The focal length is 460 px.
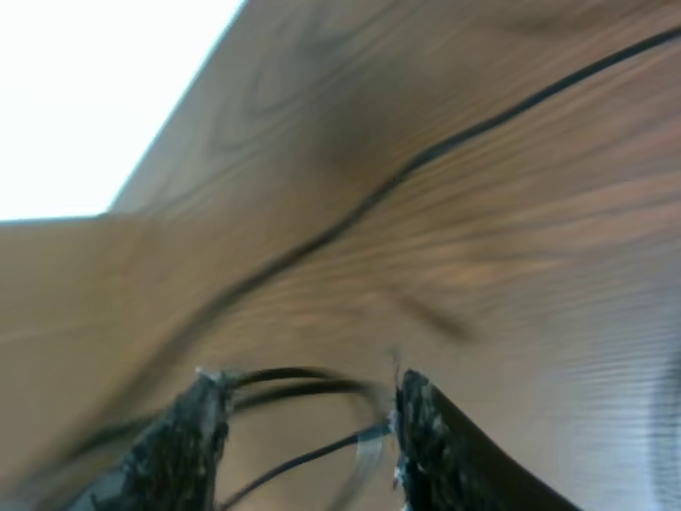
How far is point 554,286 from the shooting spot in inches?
11.08

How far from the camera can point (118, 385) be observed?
87.5cm

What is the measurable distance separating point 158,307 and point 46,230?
31.2 cm

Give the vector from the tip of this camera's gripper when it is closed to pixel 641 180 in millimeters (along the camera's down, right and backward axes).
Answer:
(-72, 160, -150)

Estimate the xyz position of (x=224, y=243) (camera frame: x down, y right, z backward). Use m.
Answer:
(-0.015, -0.146, -0.566)

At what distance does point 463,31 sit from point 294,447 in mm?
429

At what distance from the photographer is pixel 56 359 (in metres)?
0.81

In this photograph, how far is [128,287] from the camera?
2.862 ft

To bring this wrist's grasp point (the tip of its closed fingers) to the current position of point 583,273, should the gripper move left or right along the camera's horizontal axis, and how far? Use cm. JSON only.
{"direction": "right", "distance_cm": 14.4}

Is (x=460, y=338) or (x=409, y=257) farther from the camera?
(x=409, y=257)

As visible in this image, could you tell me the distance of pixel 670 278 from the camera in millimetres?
241

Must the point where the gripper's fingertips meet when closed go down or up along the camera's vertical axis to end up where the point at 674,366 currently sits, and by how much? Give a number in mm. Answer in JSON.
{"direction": "down", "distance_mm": 21}

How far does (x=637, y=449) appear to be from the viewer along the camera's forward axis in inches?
10.23

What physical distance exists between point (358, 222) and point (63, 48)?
39.7 centimetres

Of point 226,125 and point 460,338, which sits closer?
point 460,338

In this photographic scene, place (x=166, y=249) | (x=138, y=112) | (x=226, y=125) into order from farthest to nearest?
(x=166, y=249) → (x=138, y=112) → (x=226, y=125)

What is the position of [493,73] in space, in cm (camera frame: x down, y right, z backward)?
(-11.3, 9.3, -29.2)

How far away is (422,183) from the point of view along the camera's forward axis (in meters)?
0.34

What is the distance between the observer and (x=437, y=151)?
1.078 ft

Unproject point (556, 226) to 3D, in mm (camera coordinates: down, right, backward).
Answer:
(-17, 123, -276)

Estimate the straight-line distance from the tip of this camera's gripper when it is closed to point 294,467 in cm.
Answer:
46.2

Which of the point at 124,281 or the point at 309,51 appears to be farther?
the point at 124,281

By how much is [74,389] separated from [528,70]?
0.89 m

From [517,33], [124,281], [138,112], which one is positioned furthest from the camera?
[124,281]

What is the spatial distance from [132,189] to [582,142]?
735mm

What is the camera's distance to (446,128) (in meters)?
0.32

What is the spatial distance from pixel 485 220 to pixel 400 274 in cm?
8.3
